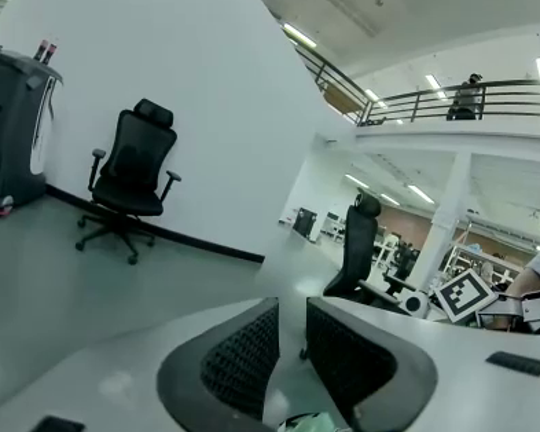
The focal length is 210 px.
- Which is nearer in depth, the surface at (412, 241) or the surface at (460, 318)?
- The surface at (460, 318)
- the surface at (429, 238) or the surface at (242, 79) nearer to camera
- The surface at (242, 79)
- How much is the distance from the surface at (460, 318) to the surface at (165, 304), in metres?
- Roughly 1.47 m
